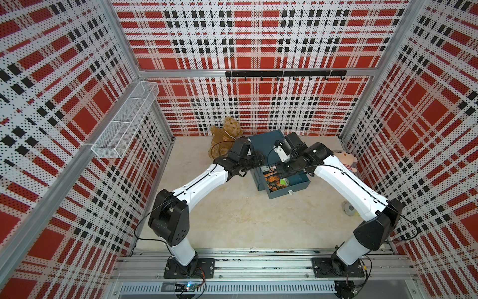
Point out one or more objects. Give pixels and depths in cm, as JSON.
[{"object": "aluminium base rail", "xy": [241, 263], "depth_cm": 77.5}, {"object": "green circuit board", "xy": [179, 287], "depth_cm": 73.1}, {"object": "brown teddy bear", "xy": [224, 137], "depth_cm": 112.0}]
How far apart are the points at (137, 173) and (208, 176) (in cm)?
57.6
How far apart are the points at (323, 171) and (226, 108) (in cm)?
78.1
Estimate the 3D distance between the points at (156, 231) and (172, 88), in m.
0.789
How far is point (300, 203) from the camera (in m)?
0.933
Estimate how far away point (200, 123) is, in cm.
122.1
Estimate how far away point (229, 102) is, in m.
1.091
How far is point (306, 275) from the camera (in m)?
0.735
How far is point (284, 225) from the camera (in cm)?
87.4
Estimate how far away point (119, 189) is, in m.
0.798
